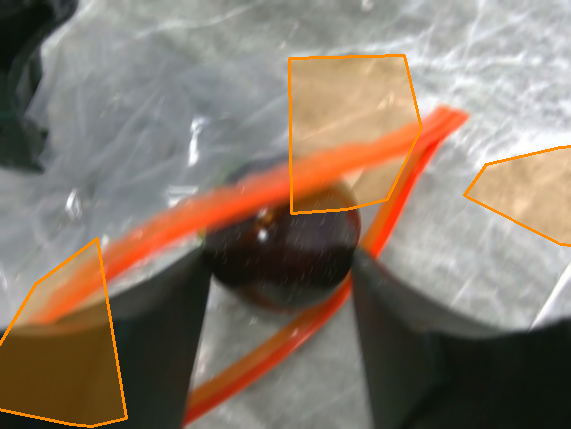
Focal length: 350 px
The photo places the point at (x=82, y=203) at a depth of 0.188 m.
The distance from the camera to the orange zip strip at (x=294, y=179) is 0.132 m.
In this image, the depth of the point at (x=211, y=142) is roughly 0.195 m.
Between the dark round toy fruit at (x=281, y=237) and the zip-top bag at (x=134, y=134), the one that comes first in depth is the dark round toy fruit.
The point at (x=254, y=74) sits 0.205 m from the camera.
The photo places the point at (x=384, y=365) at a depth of 0.082 m.
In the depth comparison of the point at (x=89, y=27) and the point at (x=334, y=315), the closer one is the point at (x=334, y=315).
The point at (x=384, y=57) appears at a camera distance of 0.206 m.
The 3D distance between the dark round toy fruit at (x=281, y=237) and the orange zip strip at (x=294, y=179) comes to 0.023 m.
